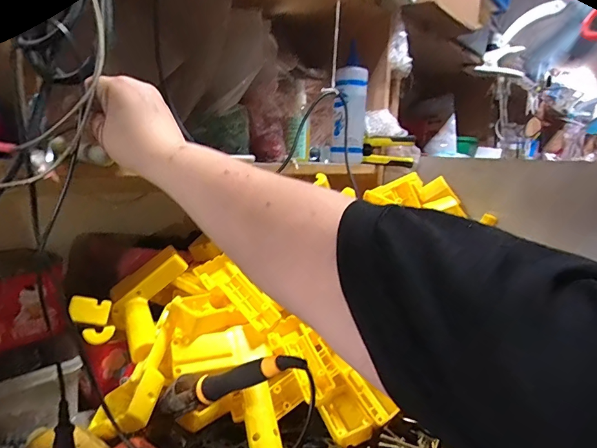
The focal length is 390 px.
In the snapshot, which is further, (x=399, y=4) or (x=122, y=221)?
(x=399, y=4)

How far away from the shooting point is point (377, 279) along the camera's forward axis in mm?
204

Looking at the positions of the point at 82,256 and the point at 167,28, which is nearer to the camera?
the point at 167,28

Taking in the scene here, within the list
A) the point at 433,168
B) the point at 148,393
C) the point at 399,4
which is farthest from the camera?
the point at 433,168

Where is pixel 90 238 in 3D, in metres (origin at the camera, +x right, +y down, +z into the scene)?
(-0.303, 0.021, 0.570)

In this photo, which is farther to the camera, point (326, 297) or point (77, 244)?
point (77, 244)

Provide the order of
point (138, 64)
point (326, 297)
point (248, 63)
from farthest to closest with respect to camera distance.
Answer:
point (248, 63), point (138, 64), point (326, 297)

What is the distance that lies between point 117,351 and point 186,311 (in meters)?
0.131

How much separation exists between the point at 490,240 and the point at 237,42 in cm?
46.8

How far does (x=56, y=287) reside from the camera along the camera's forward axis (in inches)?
19.65

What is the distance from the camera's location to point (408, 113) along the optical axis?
45.75 inches

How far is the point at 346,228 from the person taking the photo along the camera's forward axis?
22.1 centimetres

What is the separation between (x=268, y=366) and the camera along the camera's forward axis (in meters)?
0.306

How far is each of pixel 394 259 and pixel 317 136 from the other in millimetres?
617

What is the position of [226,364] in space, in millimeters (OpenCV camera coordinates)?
(-78, 153, 424)

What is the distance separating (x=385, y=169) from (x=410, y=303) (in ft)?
2.044

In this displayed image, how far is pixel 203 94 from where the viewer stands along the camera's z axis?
0.563 metres

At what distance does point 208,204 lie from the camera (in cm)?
27.9

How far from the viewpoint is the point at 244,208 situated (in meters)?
0.264

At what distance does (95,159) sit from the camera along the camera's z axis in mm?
353

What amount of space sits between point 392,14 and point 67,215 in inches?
26.09

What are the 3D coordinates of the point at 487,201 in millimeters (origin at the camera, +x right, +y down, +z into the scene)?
(371, -45, 765)

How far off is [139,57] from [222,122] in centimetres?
13.7
